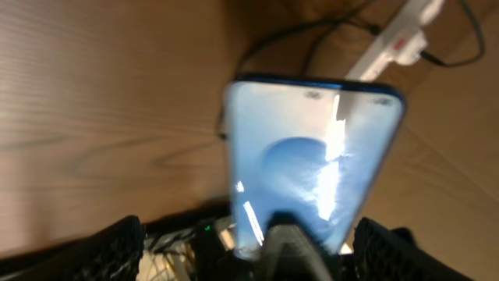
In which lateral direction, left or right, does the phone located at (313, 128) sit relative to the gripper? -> The answer is right.
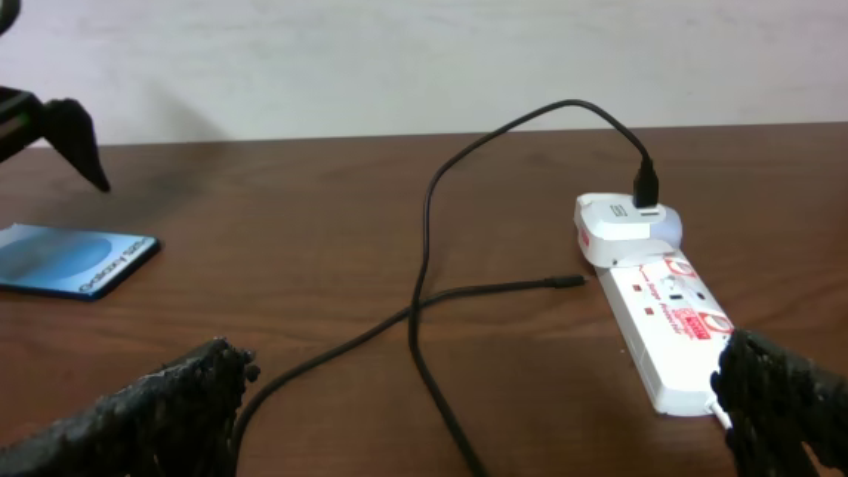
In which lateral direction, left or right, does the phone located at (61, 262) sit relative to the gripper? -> The answer is left.
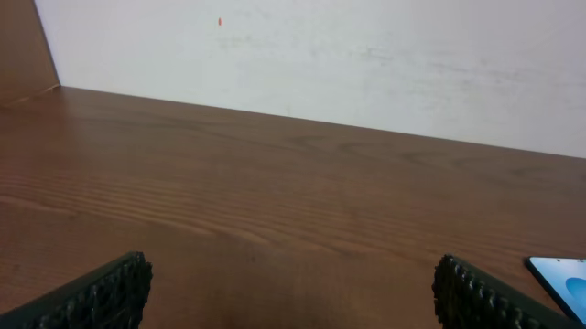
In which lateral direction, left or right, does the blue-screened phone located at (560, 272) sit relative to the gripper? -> The answer is right.
